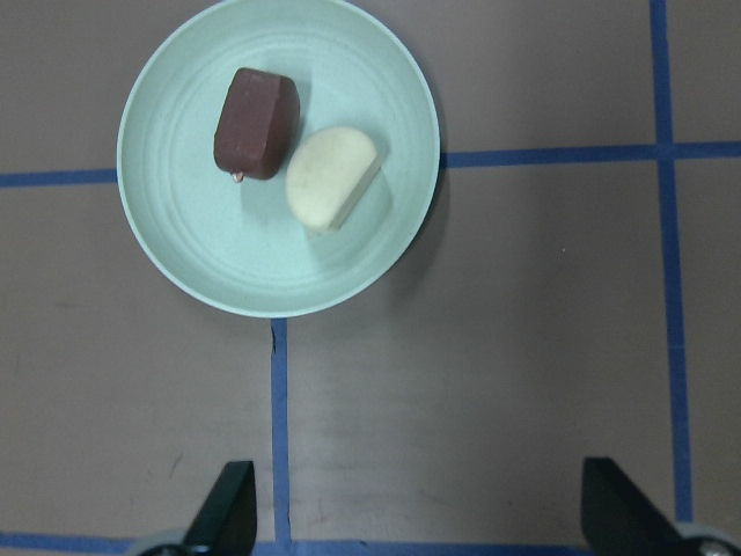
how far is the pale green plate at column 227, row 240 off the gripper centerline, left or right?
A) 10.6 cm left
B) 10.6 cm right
A
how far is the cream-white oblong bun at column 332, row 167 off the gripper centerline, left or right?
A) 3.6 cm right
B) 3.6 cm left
B
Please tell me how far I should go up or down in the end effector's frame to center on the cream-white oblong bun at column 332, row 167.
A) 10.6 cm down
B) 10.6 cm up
B
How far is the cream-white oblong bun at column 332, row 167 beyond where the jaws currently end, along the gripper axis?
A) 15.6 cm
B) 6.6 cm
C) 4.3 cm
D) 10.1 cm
A
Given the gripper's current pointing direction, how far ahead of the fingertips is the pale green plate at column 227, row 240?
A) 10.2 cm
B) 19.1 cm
B
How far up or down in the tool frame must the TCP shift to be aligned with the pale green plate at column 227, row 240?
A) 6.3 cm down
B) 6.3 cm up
B
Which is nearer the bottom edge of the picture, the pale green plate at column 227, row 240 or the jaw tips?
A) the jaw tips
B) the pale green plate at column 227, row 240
A
